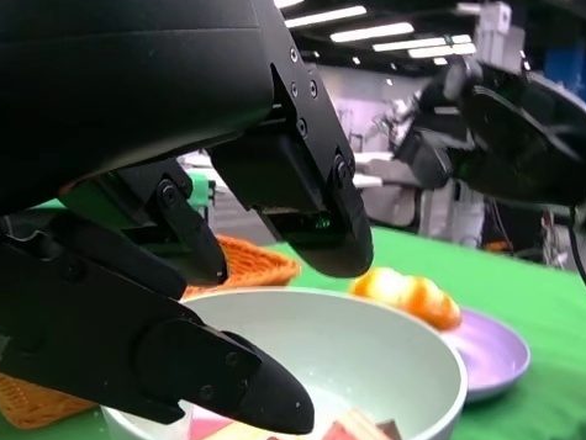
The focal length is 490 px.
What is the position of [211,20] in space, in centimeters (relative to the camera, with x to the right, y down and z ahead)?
(-1.4, -3.5, 8.7)

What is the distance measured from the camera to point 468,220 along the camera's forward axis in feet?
8.750

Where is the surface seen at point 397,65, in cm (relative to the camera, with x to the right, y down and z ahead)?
(117.9, -173.2, 556.3)

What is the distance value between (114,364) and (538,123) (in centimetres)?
29.1

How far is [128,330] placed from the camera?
3.99 inches

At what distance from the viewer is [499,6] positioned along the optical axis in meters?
2.432

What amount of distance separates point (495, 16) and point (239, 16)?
2.734m

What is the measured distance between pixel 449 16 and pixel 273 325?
5.824 m

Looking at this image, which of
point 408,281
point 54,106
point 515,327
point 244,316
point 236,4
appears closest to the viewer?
point 54,106

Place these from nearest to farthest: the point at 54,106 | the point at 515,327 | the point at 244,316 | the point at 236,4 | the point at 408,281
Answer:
the point at 54,106, the point at 236,4, the point at 244,316, the point at 408,281, the point at 515,327

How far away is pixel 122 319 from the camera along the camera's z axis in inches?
3.93

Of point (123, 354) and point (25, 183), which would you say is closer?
point (25, 183)

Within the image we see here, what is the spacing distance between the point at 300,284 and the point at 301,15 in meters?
5.051

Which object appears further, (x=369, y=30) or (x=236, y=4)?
(x=369, y=30)

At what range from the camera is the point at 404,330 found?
304 mm

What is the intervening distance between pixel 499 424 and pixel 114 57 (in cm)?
38.3

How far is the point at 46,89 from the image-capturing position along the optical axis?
2.58 inches

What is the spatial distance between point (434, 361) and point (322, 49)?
554.8 centimetres

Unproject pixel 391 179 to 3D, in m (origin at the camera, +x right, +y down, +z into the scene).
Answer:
(0.400, -0.163, 1.986)

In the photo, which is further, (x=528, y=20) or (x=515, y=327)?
(x=528, y=20)

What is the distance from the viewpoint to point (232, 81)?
0.300ft

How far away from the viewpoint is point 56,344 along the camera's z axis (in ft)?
0.291

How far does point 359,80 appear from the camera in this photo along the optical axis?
5350 millimetres
